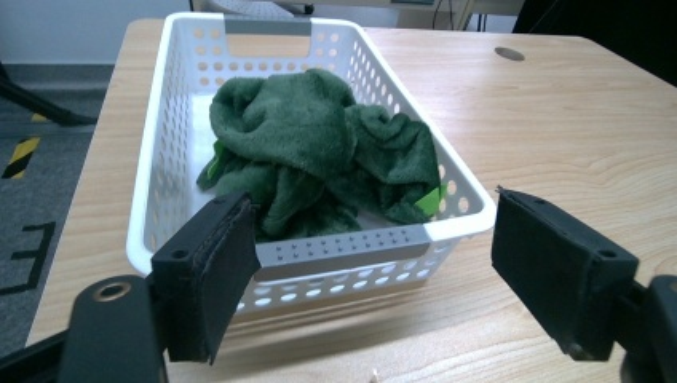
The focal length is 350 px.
Compare the depth of point (304, 67) and point (478, 342); which is closer to the camera? point (478, 342)
Compare the depth of point (500, 23) and point (61, 142); which is closer to the camera? point (61, 142)
Compare the depth of point (380, 302) and point (597, 53); which is closer to the camera? point (380, 302)
Are the camera and point (574, 232) separated by more than 3.2 centimeters? (yes/no) yes
Tell me how far it is between point (304, 67) and point (478, 342). (Unit: centimeters) Roughly is fine. Number only. 28
